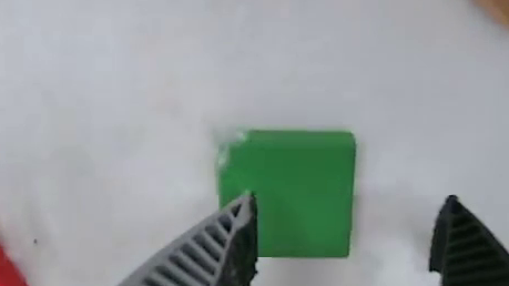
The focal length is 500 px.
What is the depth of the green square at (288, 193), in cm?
13.6
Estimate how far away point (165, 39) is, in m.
0.123
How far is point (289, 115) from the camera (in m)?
0.130
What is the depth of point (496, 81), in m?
0.125
